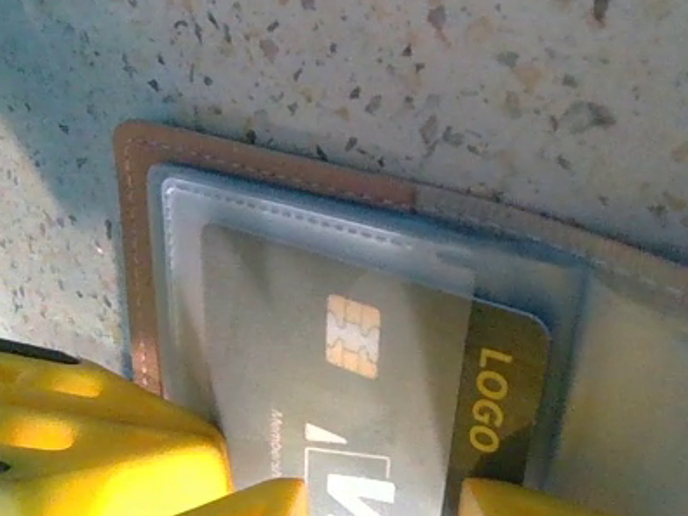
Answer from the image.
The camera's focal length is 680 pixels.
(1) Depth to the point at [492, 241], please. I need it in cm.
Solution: around 8.2 cm
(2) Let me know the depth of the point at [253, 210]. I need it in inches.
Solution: around 4.0 in
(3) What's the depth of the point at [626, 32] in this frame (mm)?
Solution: around 72 mm
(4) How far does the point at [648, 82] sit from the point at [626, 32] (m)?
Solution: around 0.006 m
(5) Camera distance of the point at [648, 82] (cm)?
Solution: around 7.2 cm
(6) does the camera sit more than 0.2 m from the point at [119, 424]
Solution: no
